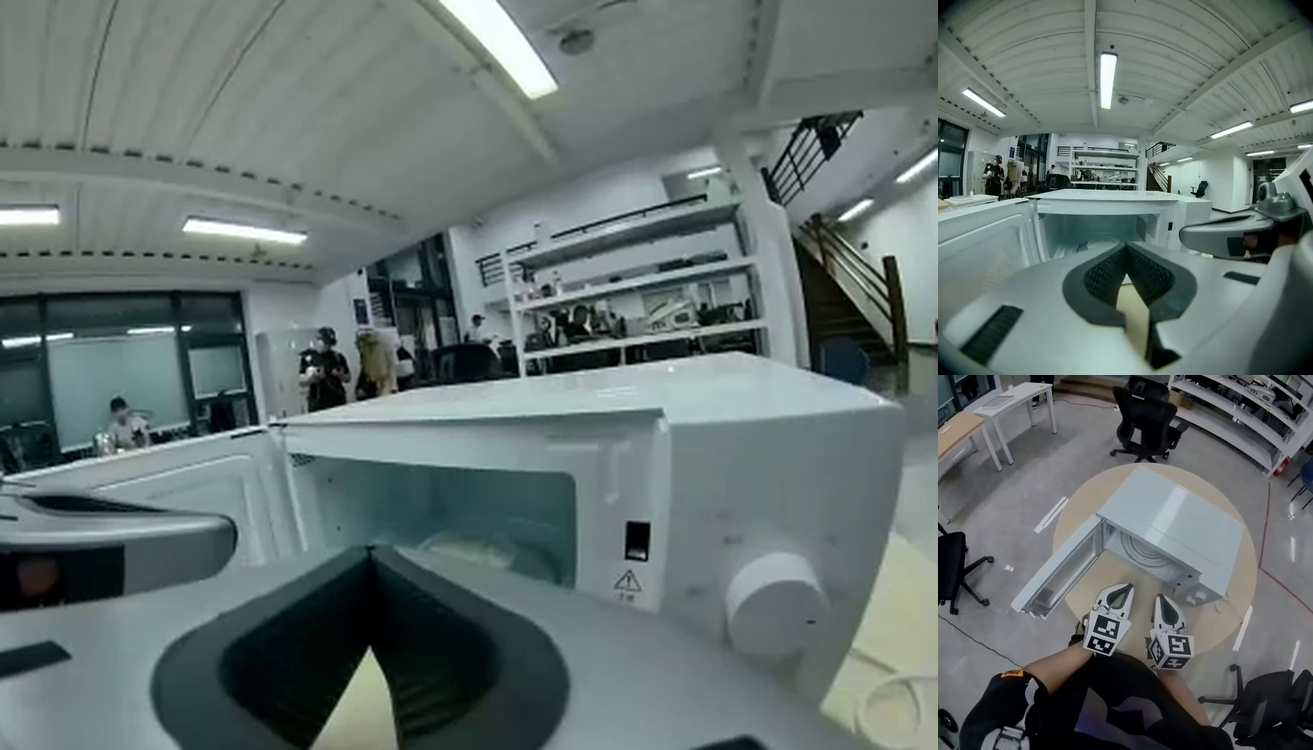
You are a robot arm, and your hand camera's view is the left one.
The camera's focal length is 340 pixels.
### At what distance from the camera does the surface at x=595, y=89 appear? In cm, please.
Looks like 230.1 cm.

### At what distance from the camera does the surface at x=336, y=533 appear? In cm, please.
Looks like 37.1 cm.

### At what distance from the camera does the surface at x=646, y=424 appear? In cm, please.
Looks like 16.2 cm.

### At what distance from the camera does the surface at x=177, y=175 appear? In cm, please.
Looks like 173.1 cm.

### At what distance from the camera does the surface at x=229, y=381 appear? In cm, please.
Looks like 405.9 cm.

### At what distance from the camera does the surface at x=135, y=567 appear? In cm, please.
Looks like 7.3 cm.

